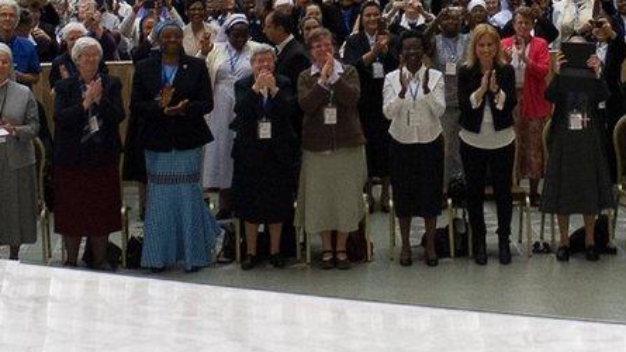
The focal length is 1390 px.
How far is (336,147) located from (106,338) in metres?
3.71

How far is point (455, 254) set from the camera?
8300 mm

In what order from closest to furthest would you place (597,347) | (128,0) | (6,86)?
(597,347)
(6,86)
(128,0)

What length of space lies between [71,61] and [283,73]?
1372 mm

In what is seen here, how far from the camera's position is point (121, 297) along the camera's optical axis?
5019 millimetres

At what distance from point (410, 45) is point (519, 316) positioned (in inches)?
142

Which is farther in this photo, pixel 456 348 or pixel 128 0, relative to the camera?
pixel 128 0

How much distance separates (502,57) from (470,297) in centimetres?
162

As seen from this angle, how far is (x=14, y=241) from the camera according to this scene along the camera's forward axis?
802 centimetres

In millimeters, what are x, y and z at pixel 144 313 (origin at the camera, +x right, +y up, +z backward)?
(-567, -461, -4785)

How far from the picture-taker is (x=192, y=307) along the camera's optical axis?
4868 mm

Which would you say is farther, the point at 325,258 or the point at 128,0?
the point at 128,0

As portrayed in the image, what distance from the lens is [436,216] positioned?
8338mm

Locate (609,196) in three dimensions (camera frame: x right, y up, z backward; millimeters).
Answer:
(1741, -122, -8102)

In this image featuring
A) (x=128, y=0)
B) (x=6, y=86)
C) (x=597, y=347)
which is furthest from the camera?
(x=128, y=0)

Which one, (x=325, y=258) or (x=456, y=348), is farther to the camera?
(x=325, y=258)

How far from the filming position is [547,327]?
446cm

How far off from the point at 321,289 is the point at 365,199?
2.62 ft

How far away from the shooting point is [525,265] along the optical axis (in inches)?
314

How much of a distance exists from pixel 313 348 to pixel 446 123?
540 cm

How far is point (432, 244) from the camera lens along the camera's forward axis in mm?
8112

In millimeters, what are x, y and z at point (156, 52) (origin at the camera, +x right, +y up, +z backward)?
(-923, 731, -8332)

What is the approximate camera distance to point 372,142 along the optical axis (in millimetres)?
9222
